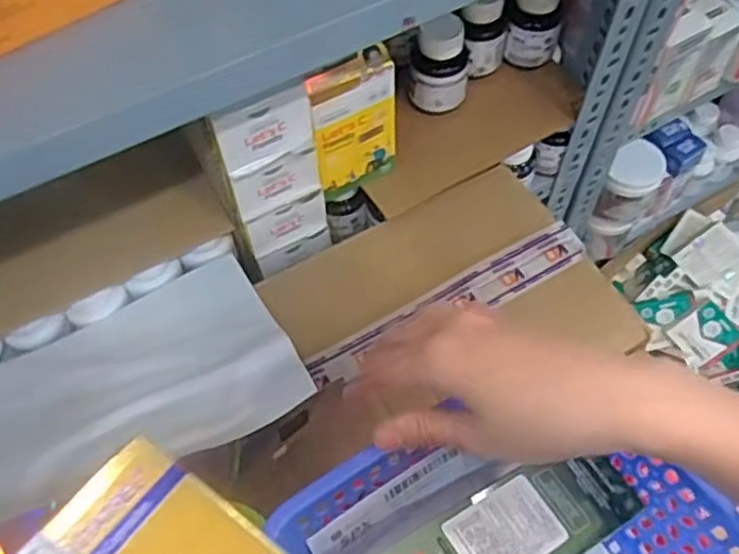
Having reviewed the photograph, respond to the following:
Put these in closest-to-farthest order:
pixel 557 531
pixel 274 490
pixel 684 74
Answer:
pixel 557 531
pixel 274 490
pixel 684 74

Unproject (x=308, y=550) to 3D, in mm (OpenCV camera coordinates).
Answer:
(-33, 146, 382)

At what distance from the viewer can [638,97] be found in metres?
0.753

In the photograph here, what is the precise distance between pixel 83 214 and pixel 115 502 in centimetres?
51.3

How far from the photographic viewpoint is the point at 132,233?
2.259ft

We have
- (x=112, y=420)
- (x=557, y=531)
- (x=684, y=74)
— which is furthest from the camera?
(x=684, y=74)

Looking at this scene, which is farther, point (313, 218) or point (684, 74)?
point (684, 74)

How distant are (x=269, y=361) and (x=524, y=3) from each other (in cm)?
41.3

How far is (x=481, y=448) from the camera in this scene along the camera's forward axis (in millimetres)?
311

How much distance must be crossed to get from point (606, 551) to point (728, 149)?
88.8cm

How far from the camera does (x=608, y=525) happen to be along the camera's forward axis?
0.386 m

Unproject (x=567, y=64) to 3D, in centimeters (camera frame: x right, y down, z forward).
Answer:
(20.8, -22.5, 75.8)

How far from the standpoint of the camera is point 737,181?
1.174 meters

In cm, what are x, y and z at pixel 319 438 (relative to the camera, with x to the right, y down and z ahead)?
(-3.3, 10.7, 47.2)

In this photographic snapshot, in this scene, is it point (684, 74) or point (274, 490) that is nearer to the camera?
point (274, 490)

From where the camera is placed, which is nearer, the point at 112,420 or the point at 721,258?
the point at 112,420

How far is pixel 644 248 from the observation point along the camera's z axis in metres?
1.141

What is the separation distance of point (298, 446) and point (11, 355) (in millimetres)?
307

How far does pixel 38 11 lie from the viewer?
43.2 centimetres

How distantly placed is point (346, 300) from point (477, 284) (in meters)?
0.113

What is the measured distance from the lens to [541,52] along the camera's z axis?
0.705 m

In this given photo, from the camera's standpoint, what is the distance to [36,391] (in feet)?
1.933

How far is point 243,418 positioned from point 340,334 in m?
0.121
